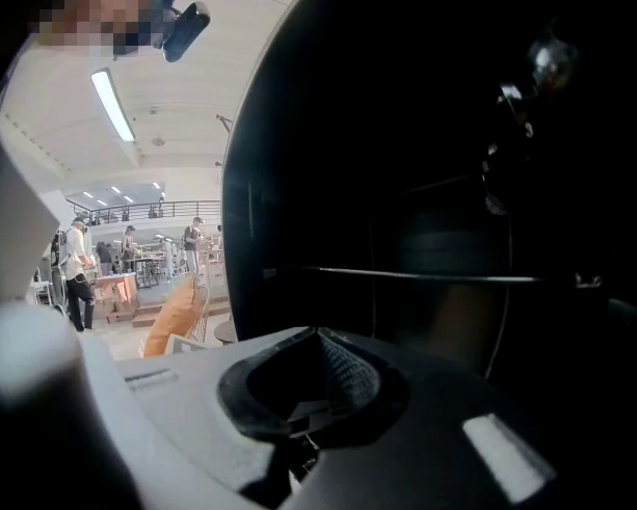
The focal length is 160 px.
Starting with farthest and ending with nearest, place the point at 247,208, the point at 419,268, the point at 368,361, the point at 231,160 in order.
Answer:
the point at 419,268 > the point at 247,208 > the point at 231,160 > the point at 368,361

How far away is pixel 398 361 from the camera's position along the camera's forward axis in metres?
0.07

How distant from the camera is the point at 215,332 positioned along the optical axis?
900mm

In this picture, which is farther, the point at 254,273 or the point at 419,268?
the point at 419,268

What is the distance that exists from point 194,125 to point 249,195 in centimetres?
283.0

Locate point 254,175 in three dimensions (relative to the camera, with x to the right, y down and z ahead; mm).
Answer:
(-97, -121, 211)

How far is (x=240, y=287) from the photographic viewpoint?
0.21 metres

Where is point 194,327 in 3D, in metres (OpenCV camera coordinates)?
(-0.530, 0.318, 0.540)

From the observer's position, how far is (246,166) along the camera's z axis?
7.56 inches

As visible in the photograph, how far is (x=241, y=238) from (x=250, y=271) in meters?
0.05

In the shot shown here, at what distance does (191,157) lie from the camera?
2.17 meters

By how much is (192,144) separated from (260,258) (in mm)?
3273

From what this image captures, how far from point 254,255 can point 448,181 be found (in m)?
0.35

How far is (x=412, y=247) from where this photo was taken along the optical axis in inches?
11.52

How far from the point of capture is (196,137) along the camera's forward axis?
178.1 centimetres

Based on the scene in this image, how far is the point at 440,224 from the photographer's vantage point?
0.24m

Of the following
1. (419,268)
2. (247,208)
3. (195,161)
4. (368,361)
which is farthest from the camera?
(195,161)

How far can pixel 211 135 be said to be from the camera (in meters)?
1.86

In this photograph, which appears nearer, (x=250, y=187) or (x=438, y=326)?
(x=250, y=187)

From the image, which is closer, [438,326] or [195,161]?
[438,326]

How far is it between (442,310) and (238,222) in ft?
1.26

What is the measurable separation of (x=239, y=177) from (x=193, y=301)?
0.65 meters

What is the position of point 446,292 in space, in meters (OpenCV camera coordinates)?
(0.236, 0.071, 0.240)
